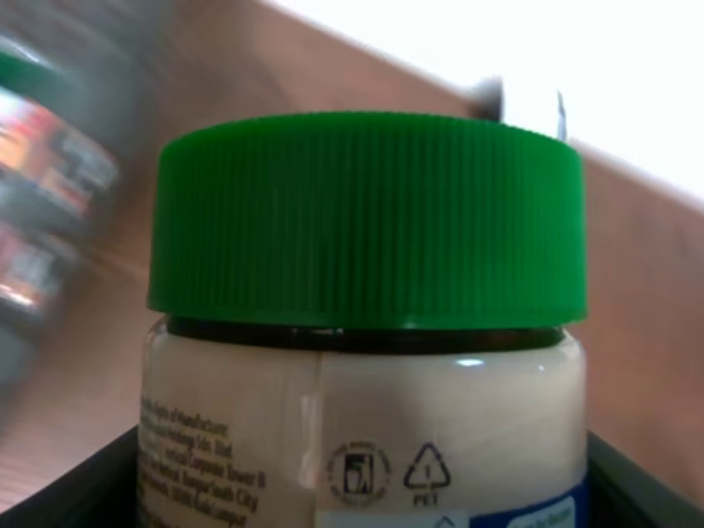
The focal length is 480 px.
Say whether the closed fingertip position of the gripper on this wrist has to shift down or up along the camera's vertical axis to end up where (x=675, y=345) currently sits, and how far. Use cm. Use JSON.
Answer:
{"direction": "down", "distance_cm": 7.4}

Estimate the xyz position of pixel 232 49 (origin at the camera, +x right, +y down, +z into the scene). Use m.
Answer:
(-0.129, -0.232, 0.511)

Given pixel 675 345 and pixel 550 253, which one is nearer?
pixel 550 253

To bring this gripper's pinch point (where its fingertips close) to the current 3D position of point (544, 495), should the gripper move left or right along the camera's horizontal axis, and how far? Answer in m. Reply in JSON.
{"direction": "right", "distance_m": 0.027}

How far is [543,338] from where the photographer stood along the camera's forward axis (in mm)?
69

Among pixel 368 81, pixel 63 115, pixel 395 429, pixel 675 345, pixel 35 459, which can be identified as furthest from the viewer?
pixel 675 345

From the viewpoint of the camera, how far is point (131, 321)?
0.40 m

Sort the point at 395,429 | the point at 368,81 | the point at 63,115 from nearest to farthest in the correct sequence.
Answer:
the point at 395,429 → the point at 63,115 → the point at 368,81

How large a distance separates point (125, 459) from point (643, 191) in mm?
788

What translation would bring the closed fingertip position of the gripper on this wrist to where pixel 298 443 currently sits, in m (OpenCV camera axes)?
(-0.005, -0.012, -0.038)

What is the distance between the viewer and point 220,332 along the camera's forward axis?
0.215ft

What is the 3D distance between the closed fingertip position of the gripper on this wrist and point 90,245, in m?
0.38

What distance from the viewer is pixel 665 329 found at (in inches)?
24.67

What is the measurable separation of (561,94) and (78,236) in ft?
1.73

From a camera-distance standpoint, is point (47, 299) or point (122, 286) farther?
point (122, 286)

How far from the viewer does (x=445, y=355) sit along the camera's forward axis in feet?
0.20

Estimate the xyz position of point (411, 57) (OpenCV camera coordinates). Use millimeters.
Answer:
(72, -249, 576)

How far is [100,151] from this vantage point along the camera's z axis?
0.40m

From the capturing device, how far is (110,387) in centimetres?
37.6

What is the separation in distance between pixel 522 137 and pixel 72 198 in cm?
40.4

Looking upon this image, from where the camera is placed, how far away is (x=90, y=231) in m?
0.39

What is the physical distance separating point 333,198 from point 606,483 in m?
0.05

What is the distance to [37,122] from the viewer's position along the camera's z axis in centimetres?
38.1

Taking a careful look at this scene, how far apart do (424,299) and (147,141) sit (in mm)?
452

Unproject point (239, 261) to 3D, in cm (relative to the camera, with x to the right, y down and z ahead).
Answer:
(-1.5, 0.0, 6.2)

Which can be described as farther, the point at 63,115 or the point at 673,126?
the point at 673,126

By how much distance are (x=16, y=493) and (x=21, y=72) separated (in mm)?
328
